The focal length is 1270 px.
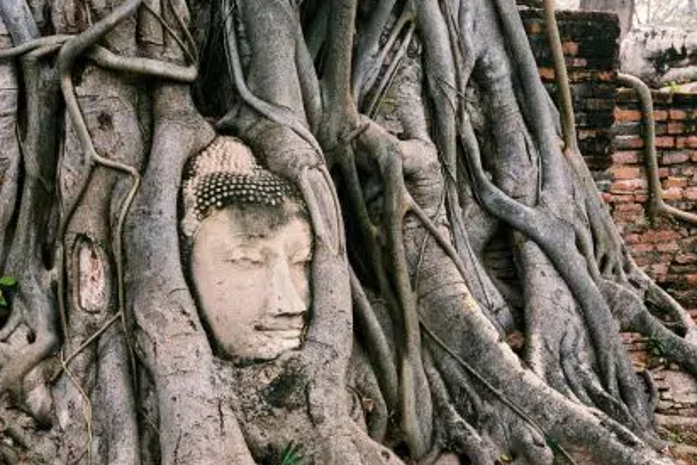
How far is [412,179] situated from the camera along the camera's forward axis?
206 inches

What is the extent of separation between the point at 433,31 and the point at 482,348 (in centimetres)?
141

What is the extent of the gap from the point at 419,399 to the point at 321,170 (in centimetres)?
97

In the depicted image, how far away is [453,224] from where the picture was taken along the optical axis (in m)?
5.42

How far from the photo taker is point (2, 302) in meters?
4.33

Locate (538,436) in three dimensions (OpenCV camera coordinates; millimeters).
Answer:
(711, 769, 4818)

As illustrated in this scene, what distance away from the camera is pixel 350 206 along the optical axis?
5172mm

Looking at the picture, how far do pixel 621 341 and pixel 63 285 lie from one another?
2501mm

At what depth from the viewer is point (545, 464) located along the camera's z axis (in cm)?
473

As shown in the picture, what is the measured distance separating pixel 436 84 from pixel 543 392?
1.43 meters

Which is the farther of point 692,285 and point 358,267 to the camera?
point 692,285

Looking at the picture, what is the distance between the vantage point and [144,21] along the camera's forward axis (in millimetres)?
4553

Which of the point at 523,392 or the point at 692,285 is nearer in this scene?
the point at 523,392

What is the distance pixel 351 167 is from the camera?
5071 mm

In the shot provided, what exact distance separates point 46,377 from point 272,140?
47.3 inches

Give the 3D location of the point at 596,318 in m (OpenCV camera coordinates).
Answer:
(1.05, 0.37, 5.50)

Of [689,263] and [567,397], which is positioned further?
[689,263]

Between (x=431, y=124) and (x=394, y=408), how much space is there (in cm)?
137

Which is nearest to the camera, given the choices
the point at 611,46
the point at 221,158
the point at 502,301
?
the point at 221,158

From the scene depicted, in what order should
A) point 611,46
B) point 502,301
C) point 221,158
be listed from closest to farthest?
1. point 221,158
2. point 502,301
3. point 611,46

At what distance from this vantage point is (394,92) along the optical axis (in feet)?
17.8

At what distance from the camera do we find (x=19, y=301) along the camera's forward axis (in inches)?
171

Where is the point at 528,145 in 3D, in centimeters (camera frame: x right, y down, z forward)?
(81, -39, 580)
